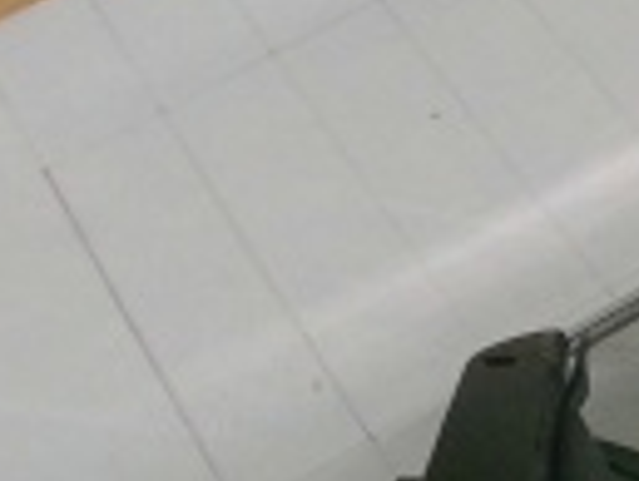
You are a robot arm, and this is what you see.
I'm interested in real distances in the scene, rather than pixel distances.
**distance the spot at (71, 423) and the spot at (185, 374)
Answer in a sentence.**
The 3D distance between the spot at (71, 423) and the spot at (185, 374) comes to 2.8 cm.

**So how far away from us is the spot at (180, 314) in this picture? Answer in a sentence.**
The spot at (180, 314) lies at roughly 28.4 cm from the camera.

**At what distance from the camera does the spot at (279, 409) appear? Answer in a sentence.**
The spot at (279, 409) sits 26.6 cm from the camera.

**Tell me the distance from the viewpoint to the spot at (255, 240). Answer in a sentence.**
From where the picture was taken, the spot at (255, 240) is about 29.6 cm away.

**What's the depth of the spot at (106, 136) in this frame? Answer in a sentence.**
By my estimate, the spot at (106, 136) is 32.3 cm from the camera.

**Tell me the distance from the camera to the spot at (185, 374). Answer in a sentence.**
The spot at (185, 374) has a depth from the camera of 27.1 cm.

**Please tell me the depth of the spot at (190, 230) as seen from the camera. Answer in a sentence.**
The spot at (190, 230) lies at roughly 30.0 cm from the camera.

